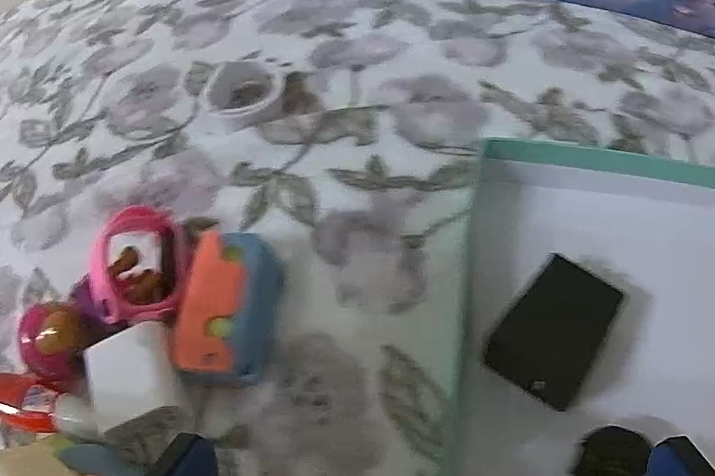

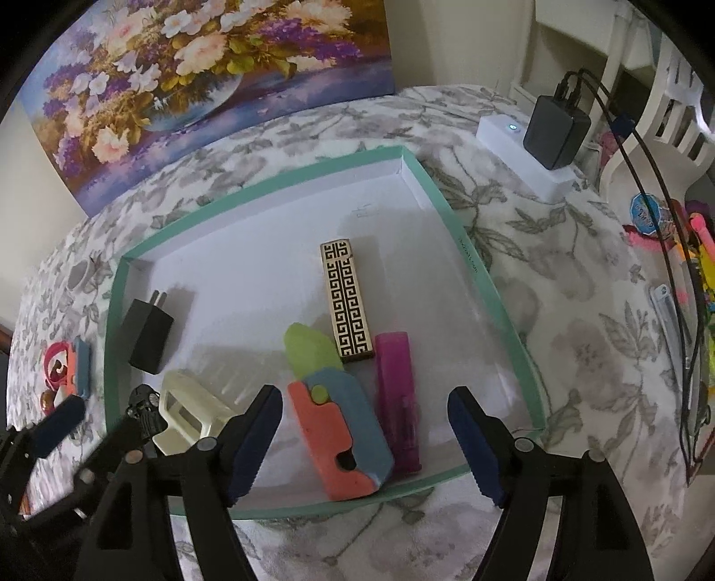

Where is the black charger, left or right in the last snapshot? Right
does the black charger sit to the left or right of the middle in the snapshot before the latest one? Right
